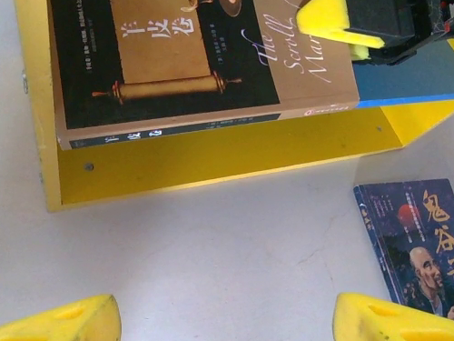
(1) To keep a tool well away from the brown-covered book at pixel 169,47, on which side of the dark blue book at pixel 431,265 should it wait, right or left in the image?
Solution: right
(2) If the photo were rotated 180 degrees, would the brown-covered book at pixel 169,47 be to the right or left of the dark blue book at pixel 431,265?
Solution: right
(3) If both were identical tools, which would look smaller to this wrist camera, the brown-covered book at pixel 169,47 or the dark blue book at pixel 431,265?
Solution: the dark blue book
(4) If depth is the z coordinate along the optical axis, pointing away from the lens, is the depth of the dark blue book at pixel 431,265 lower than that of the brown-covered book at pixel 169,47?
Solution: no
